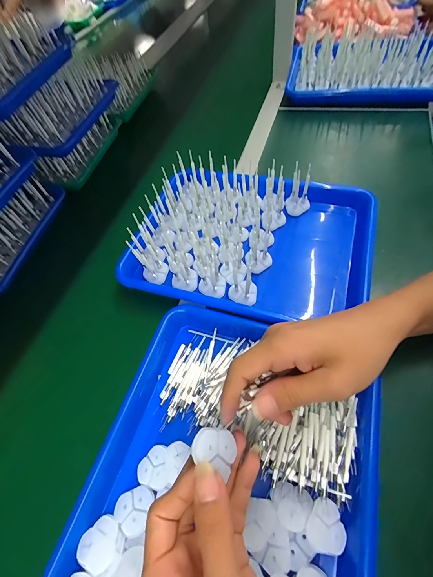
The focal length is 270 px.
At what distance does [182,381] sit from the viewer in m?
0.31

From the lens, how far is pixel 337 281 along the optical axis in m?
0.35

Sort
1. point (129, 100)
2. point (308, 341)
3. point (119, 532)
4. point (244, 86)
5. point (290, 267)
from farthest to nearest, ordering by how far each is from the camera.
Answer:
point (244, 86), point (129, 100), point (290, 267), point (119, 532), point (308, 341)

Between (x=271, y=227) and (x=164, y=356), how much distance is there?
0.804 ft

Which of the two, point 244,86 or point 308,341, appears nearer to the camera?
point 308,341

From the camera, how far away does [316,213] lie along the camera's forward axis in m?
0.42

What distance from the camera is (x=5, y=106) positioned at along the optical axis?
15.45 inches

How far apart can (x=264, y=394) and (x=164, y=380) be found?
0.536 feet

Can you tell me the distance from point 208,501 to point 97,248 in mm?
499

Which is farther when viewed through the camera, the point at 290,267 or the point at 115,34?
the point at 115,34

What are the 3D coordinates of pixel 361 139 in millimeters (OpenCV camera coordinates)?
(294, -303, 548)

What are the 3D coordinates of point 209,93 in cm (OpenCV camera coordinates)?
(-2.9, -78.8, 108.8)

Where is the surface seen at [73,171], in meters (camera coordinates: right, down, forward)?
(-0.301, -0.247, 0.566)

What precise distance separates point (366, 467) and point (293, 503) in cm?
7.4

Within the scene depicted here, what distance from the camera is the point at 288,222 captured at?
0.42 metres

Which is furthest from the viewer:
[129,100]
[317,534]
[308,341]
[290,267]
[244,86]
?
[244,86]

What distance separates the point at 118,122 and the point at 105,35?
4.714 feet

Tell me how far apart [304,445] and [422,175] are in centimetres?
53.8

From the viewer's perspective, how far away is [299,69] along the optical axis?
0.65 meters

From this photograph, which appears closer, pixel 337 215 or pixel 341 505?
pixel 341 505

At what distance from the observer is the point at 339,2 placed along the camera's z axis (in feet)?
2.58

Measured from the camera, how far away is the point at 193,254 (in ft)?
1.30

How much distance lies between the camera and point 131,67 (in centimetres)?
72.1
